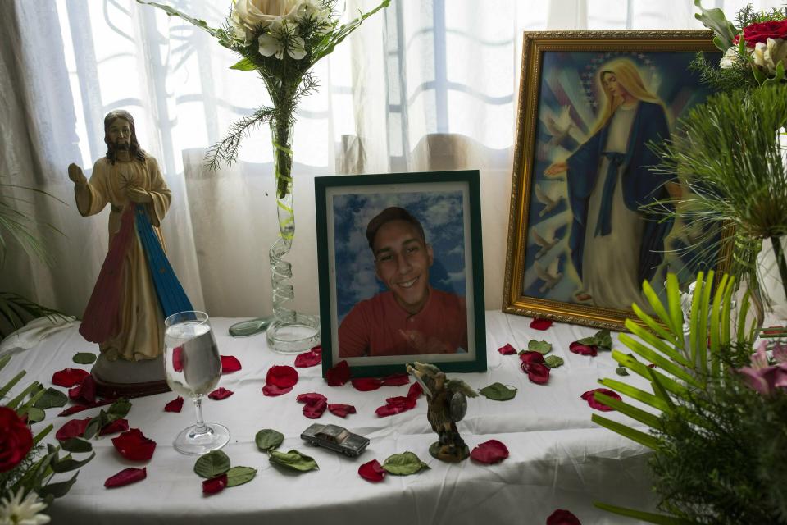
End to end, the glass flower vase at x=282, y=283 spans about 0.34 meters.
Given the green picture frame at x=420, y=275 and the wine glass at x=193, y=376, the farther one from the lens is the green picture frame.
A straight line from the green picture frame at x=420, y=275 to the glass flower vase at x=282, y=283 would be 0.24 meters long.
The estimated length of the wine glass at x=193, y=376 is 0.17 meters.
